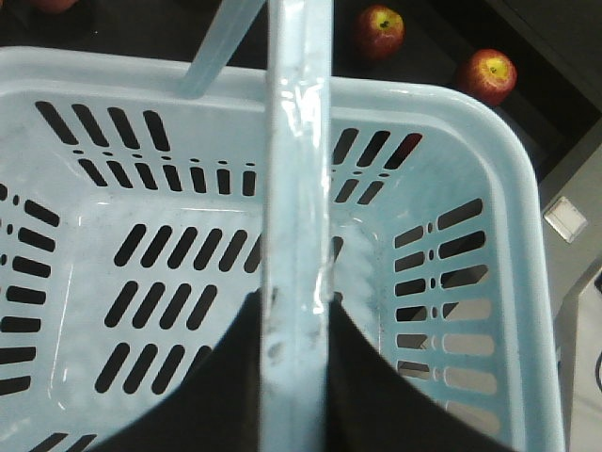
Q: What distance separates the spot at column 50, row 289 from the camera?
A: 303 millimeters.
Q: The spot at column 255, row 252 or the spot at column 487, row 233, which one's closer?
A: The spot at column 487, row 233.
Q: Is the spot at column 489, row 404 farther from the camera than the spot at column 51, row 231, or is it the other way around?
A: The spot at column 51, row 231.
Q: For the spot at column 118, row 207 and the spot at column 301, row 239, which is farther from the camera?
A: The spot at column 118, row 207.
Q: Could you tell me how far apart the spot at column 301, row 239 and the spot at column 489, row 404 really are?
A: 164 millimeters.
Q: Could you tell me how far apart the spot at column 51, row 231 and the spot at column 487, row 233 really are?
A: 263 millimeters.
